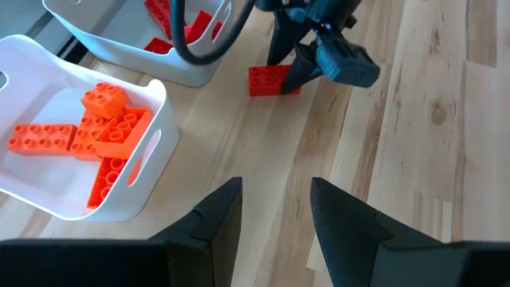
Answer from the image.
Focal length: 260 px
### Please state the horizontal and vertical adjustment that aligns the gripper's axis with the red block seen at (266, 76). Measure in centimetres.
right: 0.1 cm / up: 2.8 cm

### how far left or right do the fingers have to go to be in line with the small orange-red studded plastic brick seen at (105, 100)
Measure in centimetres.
left: 16.9 cm

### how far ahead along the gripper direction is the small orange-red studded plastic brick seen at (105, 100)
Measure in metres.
0.171 m

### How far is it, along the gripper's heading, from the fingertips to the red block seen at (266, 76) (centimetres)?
22.8 cm

